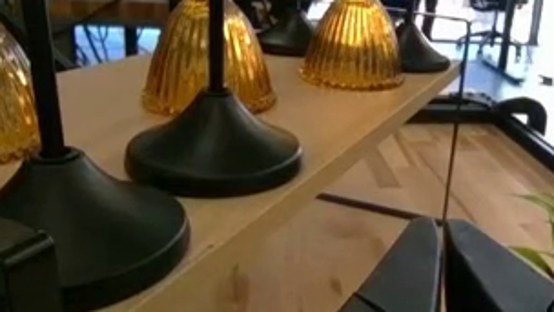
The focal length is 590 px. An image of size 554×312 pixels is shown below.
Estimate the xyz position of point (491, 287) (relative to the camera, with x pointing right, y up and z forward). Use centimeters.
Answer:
(2.8, -1.7, 7.5)

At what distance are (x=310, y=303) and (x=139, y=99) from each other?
0.18 m

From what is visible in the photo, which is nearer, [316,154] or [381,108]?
[316,154]

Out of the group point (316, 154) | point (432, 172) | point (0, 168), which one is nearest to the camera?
point (0, 168)

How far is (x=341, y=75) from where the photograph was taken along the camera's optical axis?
0.37 meters

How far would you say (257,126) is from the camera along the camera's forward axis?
24.9 centimetres

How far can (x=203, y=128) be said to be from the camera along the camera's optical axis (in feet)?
0.77

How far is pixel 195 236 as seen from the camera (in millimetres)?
195

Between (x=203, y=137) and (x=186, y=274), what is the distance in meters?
0.07

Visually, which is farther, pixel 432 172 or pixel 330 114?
pixel 432 172

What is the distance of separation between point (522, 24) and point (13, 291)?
17.792ft

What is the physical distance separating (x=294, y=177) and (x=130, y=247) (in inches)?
3.44

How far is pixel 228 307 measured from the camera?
0.41 meters

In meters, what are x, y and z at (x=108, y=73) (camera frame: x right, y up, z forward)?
(-0.097, 0.049, 0.377)

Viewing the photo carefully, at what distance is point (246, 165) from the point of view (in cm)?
22.8

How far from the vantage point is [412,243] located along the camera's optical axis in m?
0.09

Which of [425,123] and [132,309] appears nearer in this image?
[132,309]

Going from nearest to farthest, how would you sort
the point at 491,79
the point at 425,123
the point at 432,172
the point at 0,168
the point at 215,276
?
the point at 215,276, the point at 0,168, the point at 432,172, the point at 425,123, the point at 491,79

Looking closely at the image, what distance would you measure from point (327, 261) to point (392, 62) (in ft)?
0.55

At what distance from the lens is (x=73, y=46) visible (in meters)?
1.79

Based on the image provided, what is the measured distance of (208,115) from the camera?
240mm

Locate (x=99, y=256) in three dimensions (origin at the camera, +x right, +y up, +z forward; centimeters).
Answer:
(-4.4, -2.6, 16.5)

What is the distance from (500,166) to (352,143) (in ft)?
1.37
